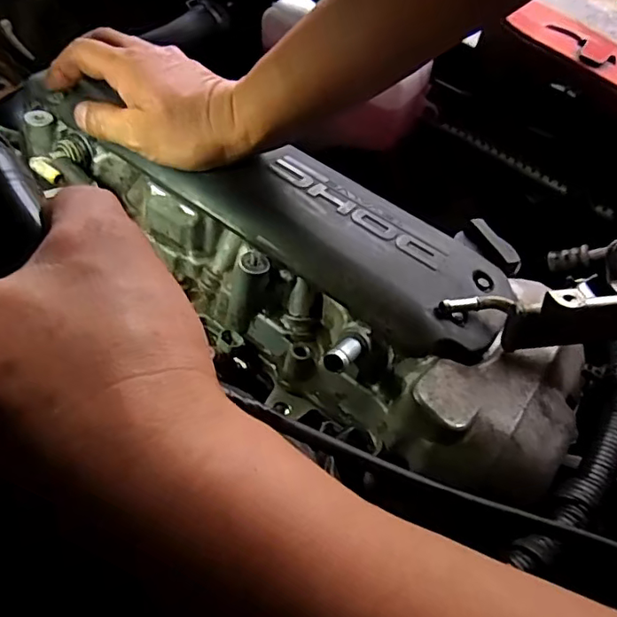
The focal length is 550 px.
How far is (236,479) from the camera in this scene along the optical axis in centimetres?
11.5

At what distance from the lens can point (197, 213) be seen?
14.69 inches

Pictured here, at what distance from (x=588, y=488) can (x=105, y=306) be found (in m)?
0.273

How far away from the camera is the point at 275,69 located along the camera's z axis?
33.4 cm

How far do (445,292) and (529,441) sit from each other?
10.1 cm

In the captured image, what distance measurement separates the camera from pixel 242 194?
0.377 meters

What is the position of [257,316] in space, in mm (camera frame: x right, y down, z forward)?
(-34, 5, 369)

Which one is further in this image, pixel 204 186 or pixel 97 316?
pixel 204 186

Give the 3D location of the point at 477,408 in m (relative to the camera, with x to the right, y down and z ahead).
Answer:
(0.095, 0.056, 0.309)

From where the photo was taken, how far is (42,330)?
0.431 ft

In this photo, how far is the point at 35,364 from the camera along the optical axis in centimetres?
12.8

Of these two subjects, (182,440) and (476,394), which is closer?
(182,440)

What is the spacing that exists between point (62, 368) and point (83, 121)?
307 millimetres

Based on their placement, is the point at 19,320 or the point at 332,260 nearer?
the point at 19,320

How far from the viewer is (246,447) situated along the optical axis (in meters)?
0.122

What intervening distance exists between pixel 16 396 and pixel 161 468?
0.039 metres

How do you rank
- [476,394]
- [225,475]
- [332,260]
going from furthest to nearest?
[332,260] > [476,394] > [225,475]

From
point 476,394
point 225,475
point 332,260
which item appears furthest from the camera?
point 332,260

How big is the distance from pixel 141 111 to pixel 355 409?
0.233 metres

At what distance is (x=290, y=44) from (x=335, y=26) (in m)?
0.029

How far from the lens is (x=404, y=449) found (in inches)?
12.80

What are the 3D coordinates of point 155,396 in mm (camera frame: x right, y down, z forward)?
(-35, 20, 126)

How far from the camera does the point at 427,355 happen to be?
33.2 centimetres
